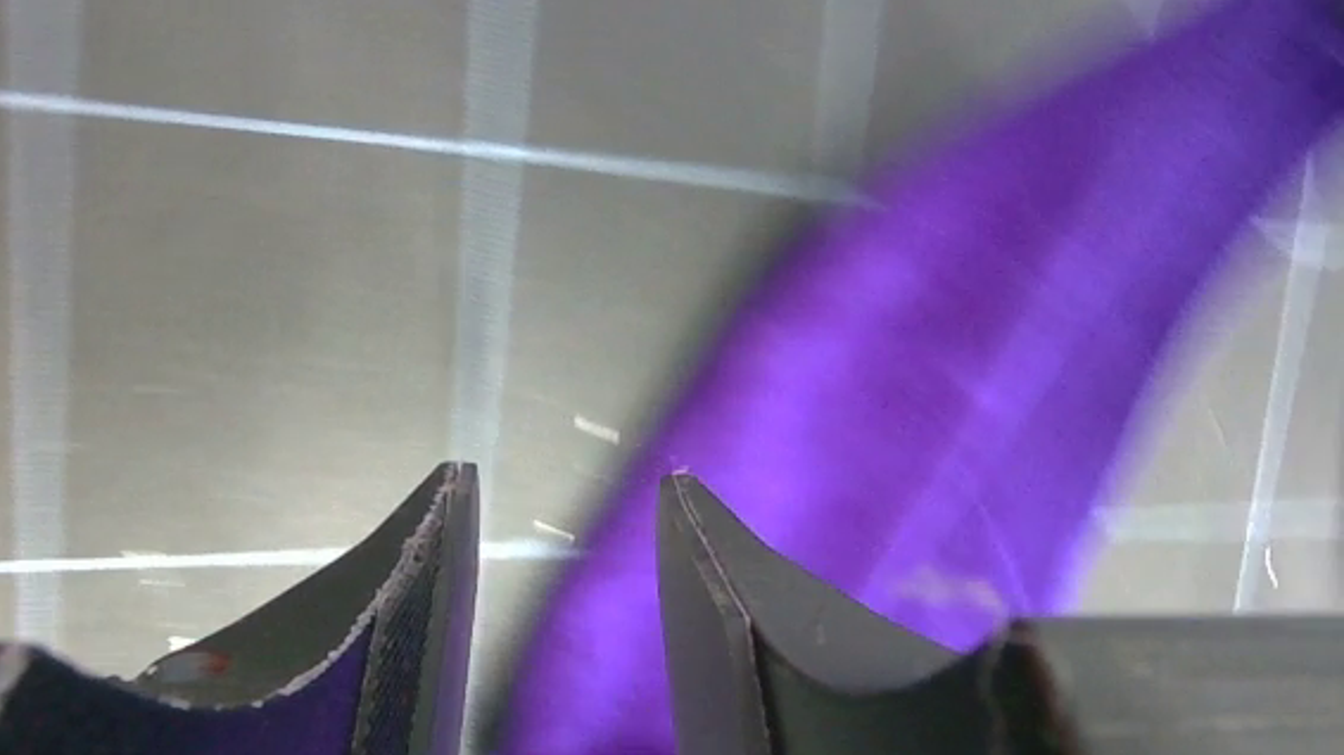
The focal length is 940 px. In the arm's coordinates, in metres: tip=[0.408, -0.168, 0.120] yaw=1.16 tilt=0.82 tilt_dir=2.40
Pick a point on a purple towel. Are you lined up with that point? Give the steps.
Purple towel: pixel (965, 442)
Where the gripper would land, going straight down: (437, 403)
Gap right in the picture ≈ 0.164 m
Gap up in the picture ≈ -0.019 m
Picture right, in the arm's axes = (cos(yaw), sin(yaw)) = (cos(1.16), sin(1.16)) = (0.399, 0.917)
Picture up, in the arm's axes = (-sin(yaw), cos(yaw)) = (-0.917, 0.399)
Move = gap right × picture right + gap up × picture up = 0.164 × (0.399, 0.917) + (-0.019) × (-0.917, 0.399) = (0.083, 0.143) m
Goal = tip + move = (0.408, -0.168) + (0.083, 0.143) = (0.491, -0.025) m
Length of the move = √(0.083² + 0.143²) = 0.165 m
Lined up (within 0.02 m)? 0.165 ≥ 0.02, so no
